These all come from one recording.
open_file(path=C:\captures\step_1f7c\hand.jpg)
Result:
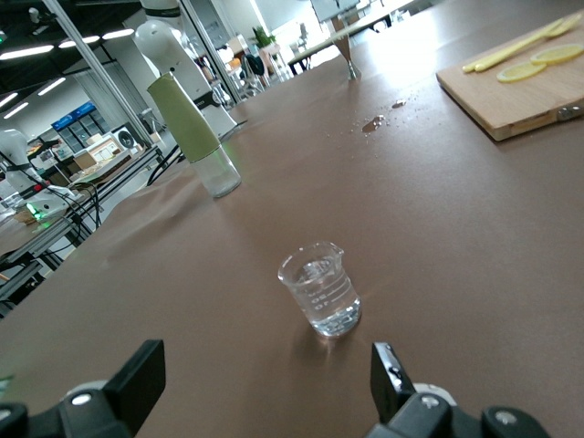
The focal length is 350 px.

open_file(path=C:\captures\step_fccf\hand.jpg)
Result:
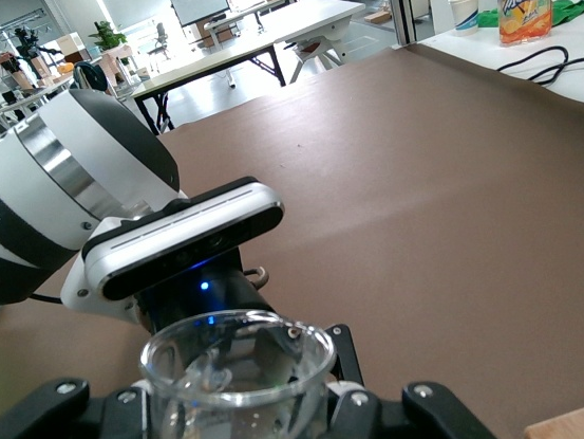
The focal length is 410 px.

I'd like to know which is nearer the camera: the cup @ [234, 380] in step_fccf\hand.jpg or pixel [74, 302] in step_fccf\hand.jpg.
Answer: cup @ [234, 380] in step_fccf\hand.jpg
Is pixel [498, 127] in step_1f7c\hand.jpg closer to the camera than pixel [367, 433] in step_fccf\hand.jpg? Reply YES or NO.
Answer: NO.
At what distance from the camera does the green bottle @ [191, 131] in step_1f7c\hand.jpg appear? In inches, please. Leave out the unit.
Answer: 24.9
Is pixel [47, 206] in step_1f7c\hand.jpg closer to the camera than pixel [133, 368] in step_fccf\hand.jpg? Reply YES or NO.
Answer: NO.
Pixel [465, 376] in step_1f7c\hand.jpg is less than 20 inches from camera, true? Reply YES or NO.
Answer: YES.
